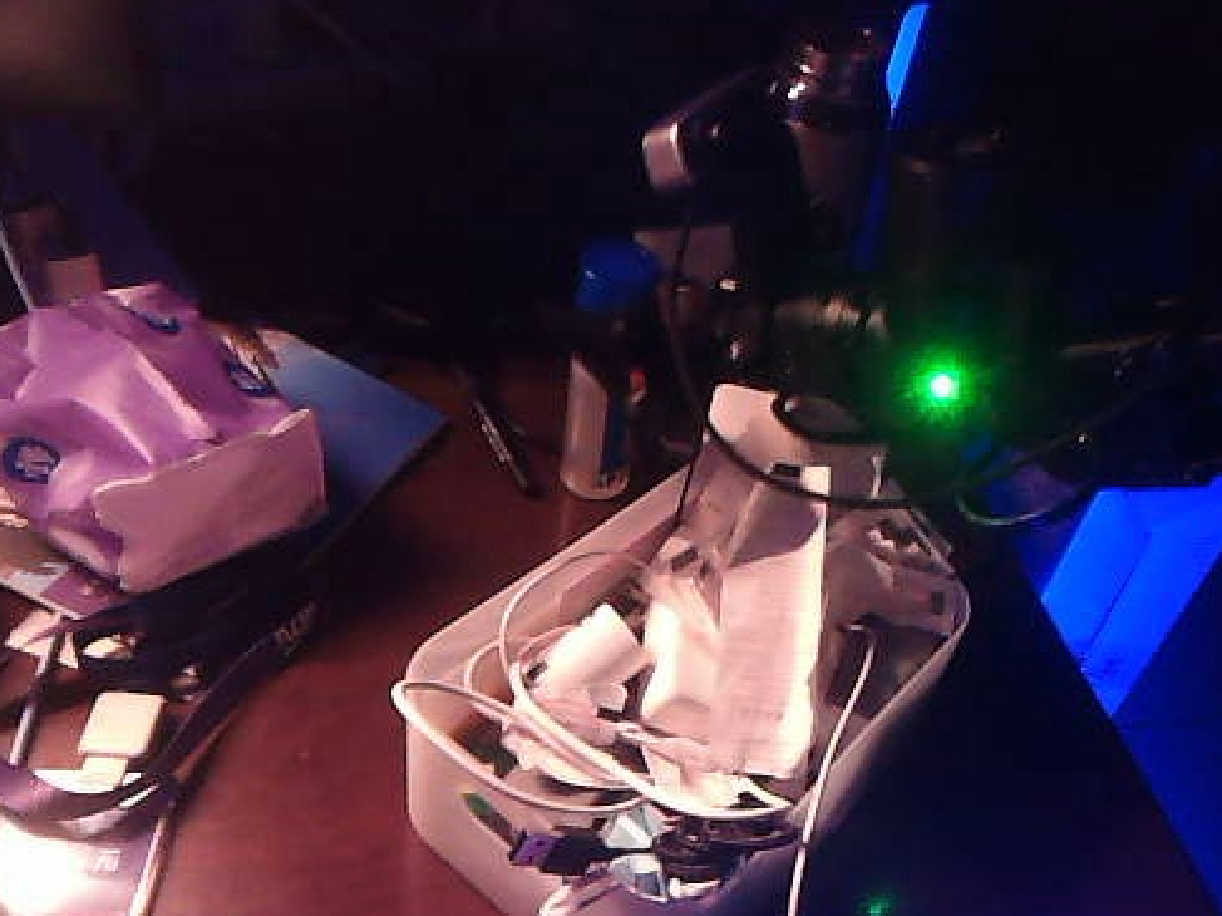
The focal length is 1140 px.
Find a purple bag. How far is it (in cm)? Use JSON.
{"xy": [144, 450], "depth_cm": 47.6}
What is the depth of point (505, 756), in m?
0.445
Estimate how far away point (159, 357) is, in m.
0.511
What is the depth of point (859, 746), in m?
0.449
